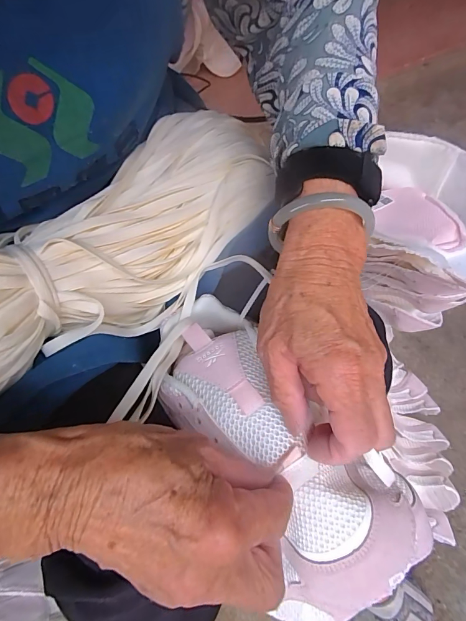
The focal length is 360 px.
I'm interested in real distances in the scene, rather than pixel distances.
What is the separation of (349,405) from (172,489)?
9.8 cm

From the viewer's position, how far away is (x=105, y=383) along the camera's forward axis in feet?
0.854

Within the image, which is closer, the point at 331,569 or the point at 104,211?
the point at 331,569

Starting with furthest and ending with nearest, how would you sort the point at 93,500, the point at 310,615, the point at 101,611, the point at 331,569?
the point at 310,615 > the point at 101,611 > the point at 331,569 > the point at 93,500

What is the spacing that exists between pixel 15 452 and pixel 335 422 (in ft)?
0.500

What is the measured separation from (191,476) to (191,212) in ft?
0.688

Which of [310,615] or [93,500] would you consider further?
[310,615]

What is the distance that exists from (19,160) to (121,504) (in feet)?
0.686

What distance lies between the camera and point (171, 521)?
143mm

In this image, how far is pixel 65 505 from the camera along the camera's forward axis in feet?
0.474

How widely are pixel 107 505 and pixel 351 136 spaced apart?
0.759ft

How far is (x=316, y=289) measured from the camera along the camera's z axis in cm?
20.2

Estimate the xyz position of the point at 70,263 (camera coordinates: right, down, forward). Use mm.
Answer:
(-112, -32, 247)

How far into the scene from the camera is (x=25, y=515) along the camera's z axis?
0.141 meters

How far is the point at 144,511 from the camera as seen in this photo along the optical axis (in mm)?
144

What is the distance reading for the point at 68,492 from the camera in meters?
0.145

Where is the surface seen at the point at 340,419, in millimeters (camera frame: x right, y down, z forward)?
(58, 59, 189)

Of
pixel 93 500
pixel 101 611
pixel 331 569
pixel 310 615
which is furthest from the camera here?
pixel 310 615

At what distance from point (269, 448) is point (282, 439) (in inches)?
0.42

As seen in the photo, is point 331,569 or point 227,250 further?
point 227,250

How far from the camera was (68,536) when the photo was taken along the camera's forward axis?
146 millimetres

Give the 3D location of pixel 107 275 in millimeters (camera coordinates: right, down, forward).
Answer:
(-93, -25, 264)

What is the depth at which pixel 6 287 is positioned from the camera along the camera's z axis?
22.0cm
